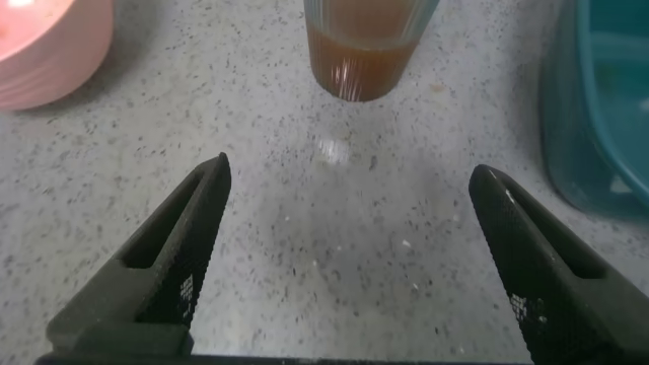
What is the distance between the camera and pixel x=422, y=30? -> ~195 millimeters
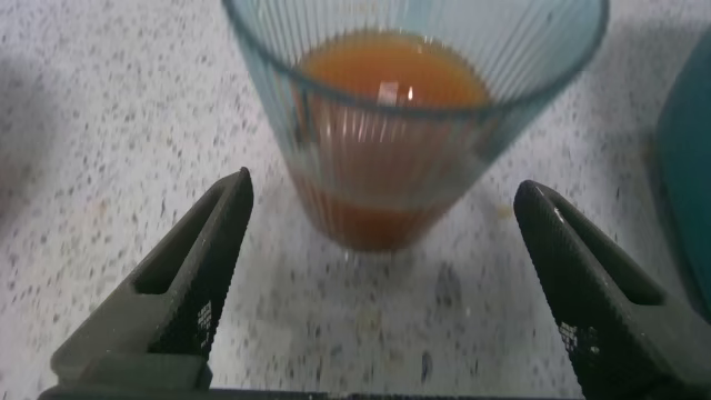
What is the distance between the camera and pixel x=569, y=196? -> ~180 millimeters
